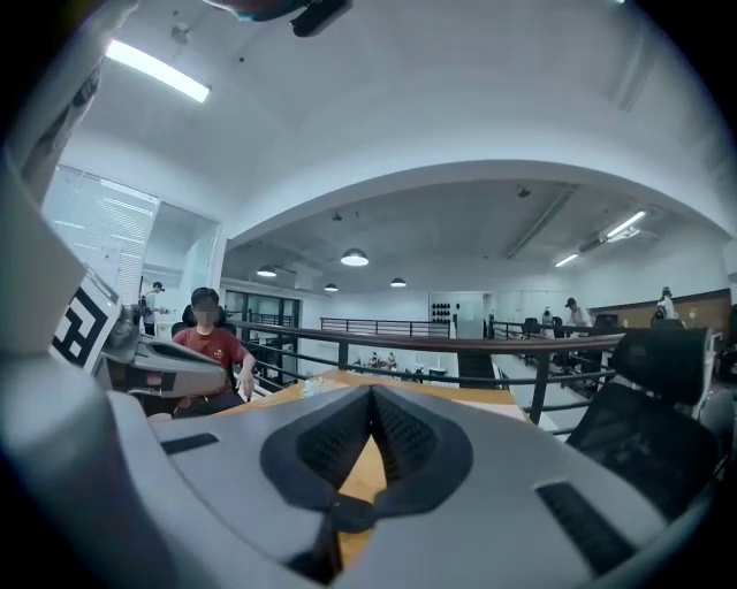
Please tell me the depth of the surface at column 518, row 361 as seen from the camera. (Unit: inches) 132.3 inches.
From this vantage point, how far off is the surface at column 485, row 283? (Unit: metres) 4.859 metres.
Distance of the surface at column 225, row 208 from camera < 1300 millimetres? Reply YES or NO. NO.
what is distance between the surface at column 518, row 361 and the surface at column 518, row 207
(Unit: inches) 137.9 inches.
